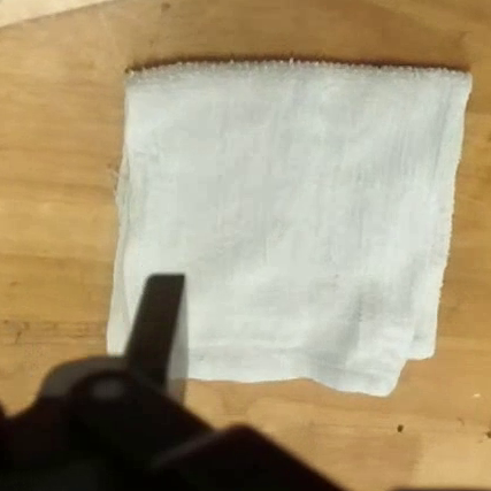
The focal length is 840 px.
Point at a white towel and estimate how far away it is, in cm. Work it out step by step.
Location: (291, 156)
Edges: (118, 207), (449, 235)
Span in pixels = √((449 − 118)² + (235 − 207)²) = 332 px
True span ≈ 20.2 cm
Distance from the camera = focal length × true span / span in pixels = 840 × 20.2 / 332 = 51.1 cm
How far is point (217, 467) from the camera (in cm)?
9.1
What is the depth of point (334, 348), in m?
0.525
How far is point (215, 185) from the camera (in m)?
0.485
